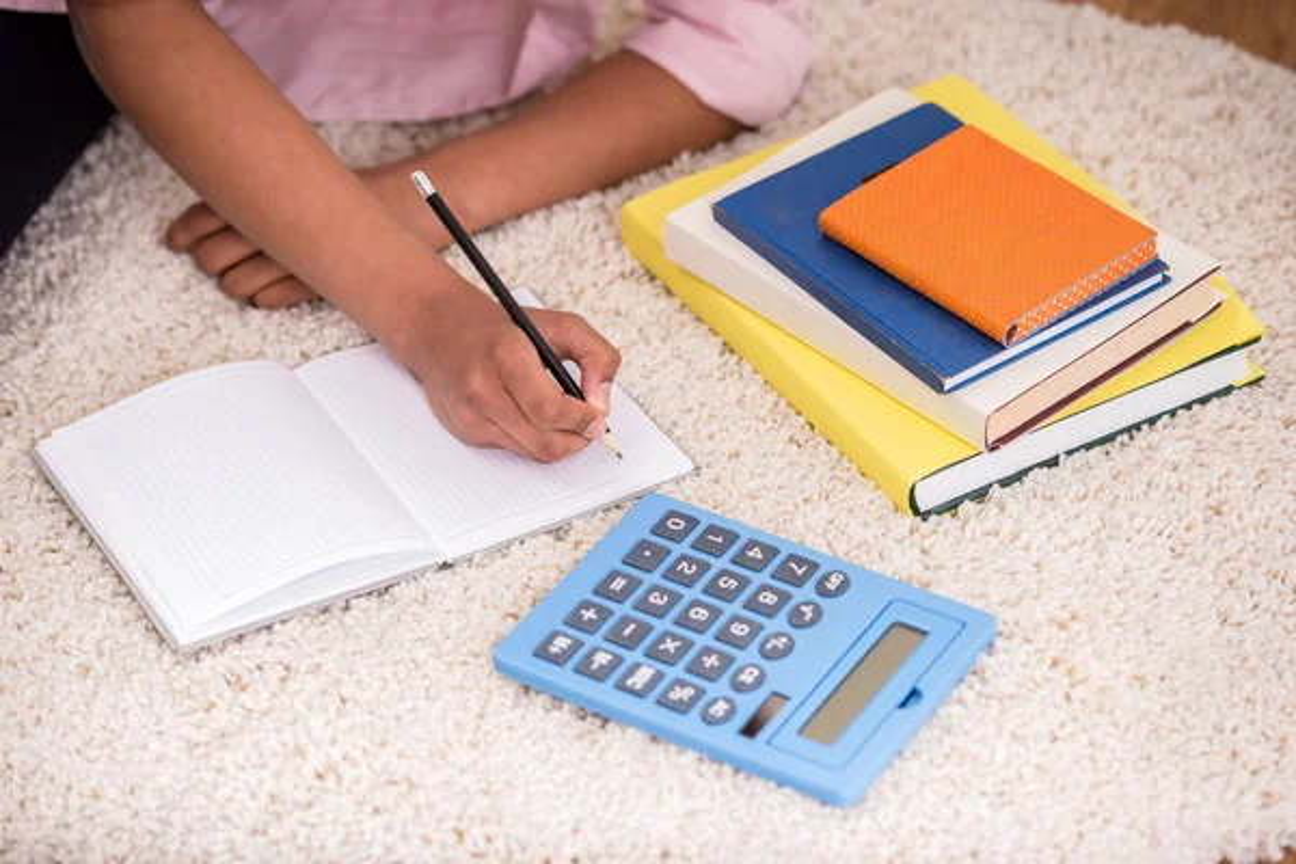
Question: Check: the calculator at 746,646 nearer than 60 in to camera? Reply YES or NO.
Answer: YES

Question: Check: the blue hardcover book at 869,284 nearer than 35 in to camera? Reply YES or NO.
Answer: NO

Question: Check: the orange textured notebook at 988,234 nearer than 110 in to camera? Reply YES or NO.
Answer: YES

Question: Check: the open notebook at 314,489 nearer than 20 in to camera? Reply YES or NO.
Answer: NO

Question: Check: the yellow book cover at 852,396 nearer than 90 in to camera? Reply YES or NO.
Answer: YES

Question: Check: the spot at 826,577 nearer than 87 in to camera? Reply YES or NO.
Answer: YES

